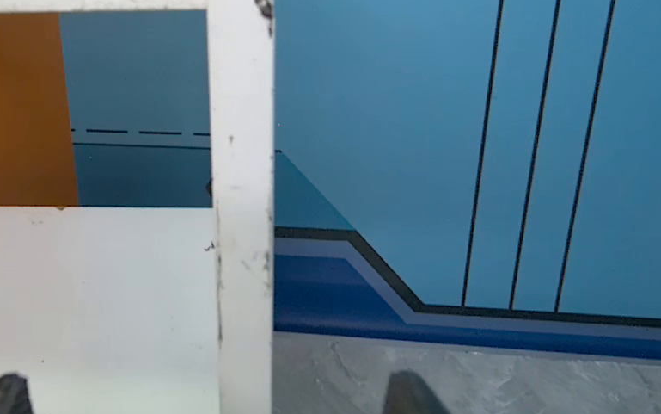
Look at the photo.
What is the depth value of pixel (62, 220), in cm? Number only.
32.2

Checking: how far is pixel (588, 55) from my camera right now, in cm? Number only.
43.8

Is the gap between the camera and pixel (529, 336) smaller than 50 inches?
yes

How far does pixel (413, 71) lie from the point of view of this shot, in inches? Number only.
17.2

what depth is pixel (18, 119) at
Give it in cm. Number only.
43.3

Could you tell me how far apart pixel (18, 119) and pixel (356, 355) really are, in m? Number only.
0.322

